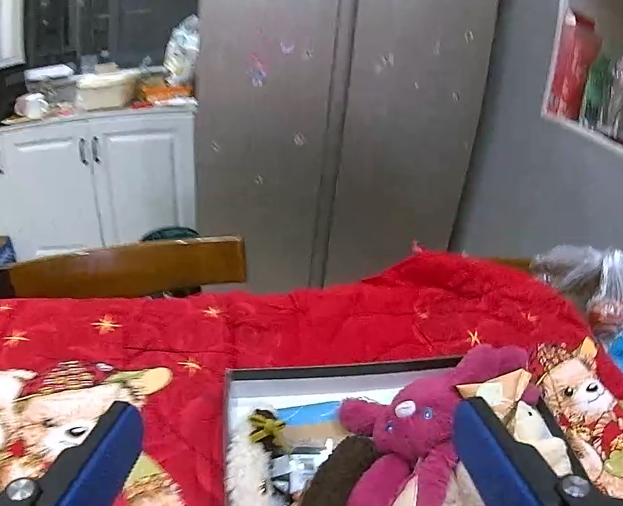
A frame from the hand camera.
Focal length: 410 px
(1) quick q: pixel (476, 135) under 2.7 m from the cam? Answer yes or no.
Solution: Yes
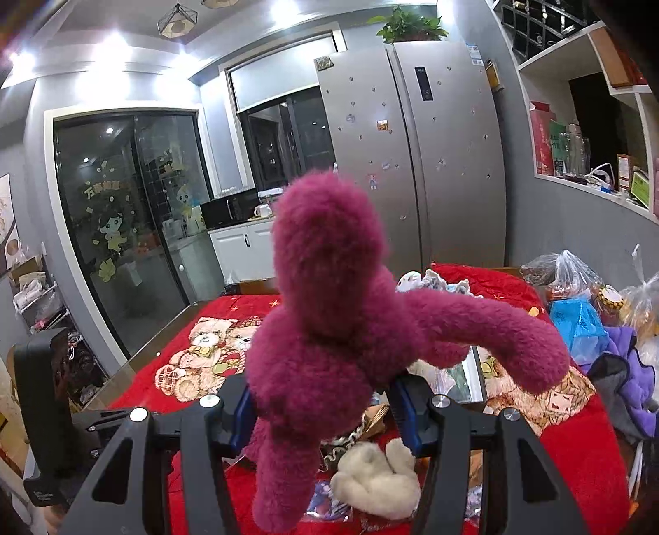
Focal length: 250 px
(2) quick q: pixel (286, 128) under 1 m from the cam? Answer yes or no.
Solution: No
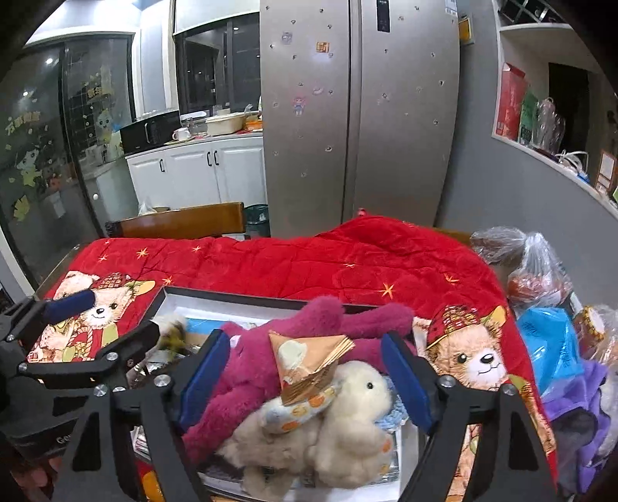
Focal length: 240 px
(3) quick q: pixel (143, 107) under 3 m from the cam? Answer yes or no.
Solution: Yes
